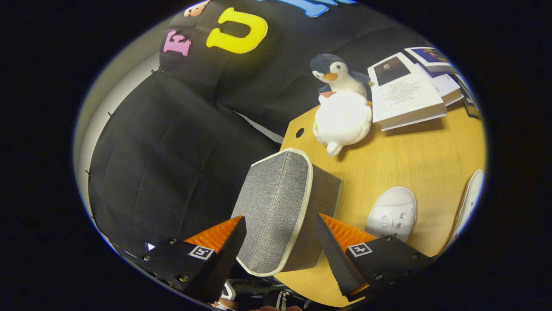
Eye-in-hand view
> Does the gap between the lens and point (374, 180) exceed 10 centimetres? Answer yes or no.
yes
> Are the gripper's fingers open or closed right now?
The gripper is open, with its two fingers spread apart.
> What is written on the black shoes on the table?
The shoes on the table are white, not black, and no writing on them can be made out.
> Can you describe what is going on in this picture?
A gripper with black and orange fingers is reaching toward a grey, fabric-fronted box at the edge of a wooden table. Also on the table are a plush penguin, some books and a pair of white shoes. Behind it is dark fabric with colourful letters on it.
